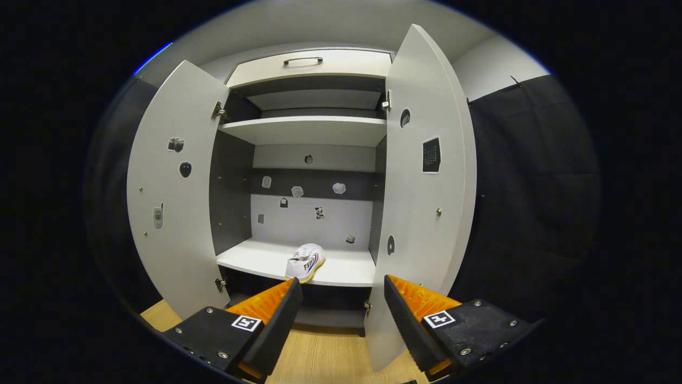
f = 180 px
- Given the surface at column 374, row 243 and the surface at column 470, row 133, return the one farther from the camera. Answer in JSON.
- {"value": "surface at column 374, row 243"}
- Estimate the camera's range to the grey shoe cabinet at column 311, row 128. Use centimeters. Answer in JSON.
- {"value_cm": 44.9}
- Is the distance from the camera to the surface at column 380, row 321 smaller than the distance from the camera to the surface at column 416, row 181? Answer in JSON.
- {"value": false}
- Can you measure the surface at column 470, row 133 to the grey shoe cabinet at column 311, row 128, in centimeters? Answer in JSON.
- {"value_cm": 41.5}
